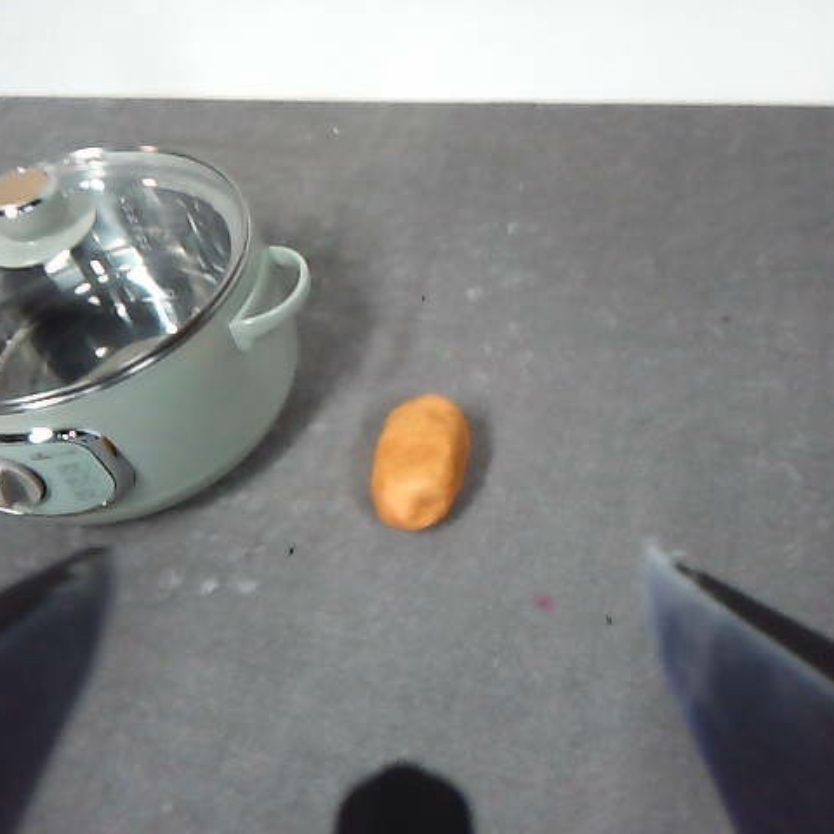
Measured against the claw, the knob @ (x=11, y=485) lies left.
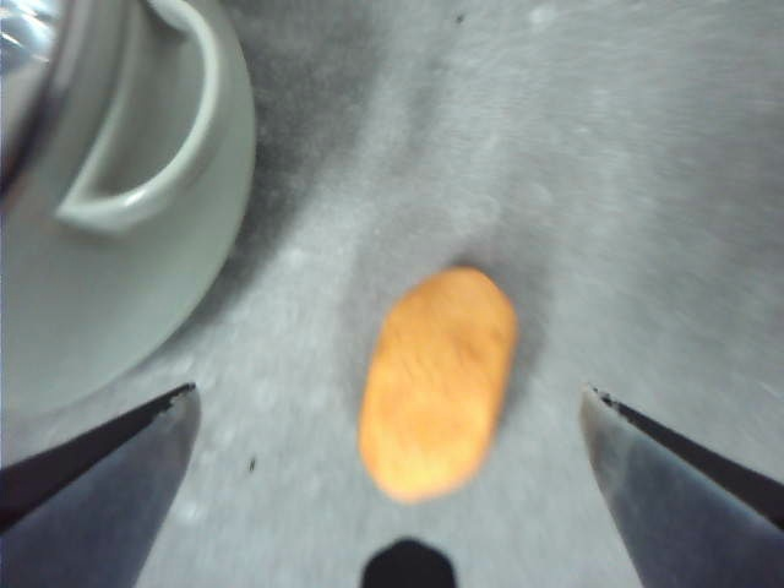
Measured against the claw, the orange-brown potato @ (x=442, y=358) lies right.
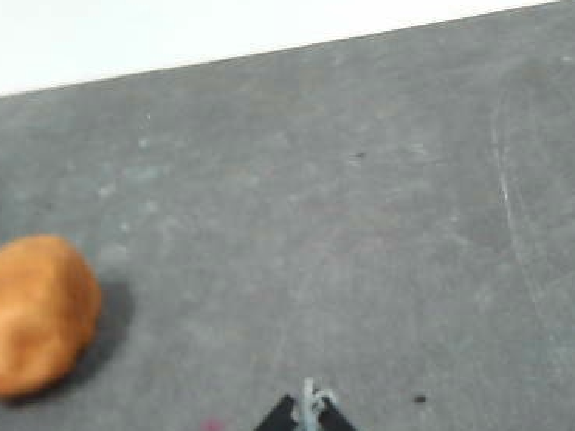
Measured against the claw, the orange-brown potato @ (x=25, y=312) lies left.
